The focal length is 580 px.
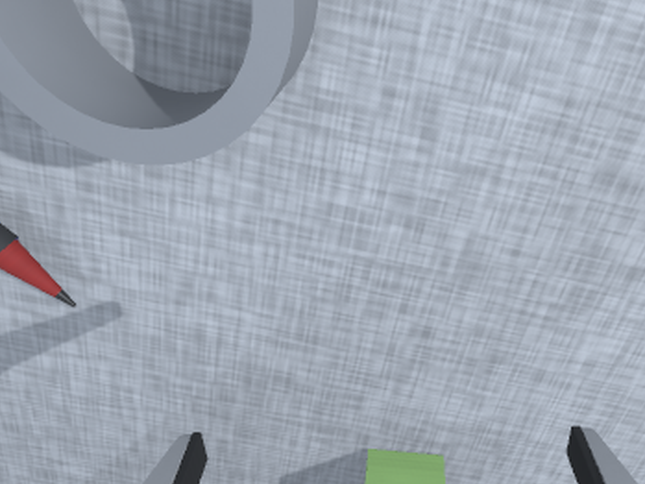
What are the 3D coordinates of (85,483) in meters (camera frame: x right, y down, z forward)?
(-0.138, 0.144, 0.349)

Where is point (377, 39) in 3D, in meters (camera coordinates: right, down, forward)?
(0.021, -0.072, 0.215)

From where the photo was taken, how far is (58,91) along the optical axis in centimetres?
19.4

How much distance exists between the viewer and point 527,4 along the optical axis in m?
0.20

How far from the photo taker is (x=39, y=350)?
0.30 meters

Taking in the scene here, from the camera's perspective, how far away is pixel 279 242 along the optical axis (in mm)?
258

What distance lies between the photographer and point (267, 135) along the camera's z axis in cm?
23.7

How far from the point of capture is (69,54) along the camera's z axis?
211mm

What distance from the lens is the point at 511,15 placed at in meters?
0.20

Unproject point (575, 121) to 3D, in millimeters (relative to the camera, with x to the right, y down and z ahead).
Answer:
(97, -46, 216)

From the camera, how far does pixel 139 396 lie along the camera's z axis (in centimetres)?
31.1

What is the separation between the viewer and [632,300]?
24.6 cm
